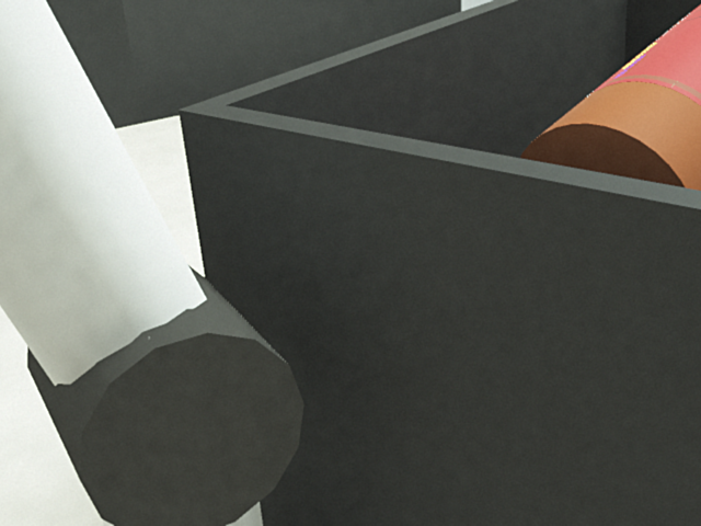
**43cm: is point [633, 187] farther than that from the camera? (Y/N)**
N

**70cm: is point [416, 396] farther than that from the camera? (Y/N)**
N

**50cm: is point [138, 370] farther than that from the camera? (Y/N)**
N

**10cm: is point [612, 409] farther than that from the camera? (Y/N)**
Y

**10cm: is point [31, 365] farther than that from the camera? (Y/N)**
Y

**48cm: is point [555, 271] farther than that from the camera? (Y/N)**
N

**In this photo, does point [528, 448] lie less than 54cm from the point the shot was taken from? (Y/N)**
Y

